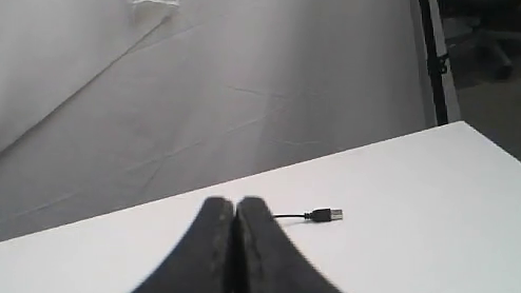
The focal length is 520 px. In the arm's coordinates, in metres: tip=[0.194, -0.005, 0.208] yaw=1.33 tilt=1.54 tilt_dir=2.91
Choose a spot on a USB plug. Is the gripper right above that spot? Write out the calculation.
USB plug: at (323, 216)
Where the gripper would land: below the picture
Gap right in the picture ≈ 0.042 m
Gap up in the picture ≈ 0.346 m
Picture right, in the arm's axes = (cos(yaw), sin(yaw)) = (cos(1.33), sin(1.33)) = (0.238, 0.971)
Picture up, in the arm's axes = (-sin(yaw), cos(yaw)) = (-0.971, 0.238)
Move = gap right × picture right + gap up × picture up = 0.042 × (0.238, 0.971) + 0.346 × (-0.971, 0.238) = (-0.326, 0.123) m
Goal = tip + move = (0.194, -0.005) + (-0.326, 0.123) = (-0.132, 0.118) m
Length of the move = √((-0.326)² + 0.123²) = 0.348 m
Lined up (within 0.02 m)? 0.348 ≥ 0.02, so no
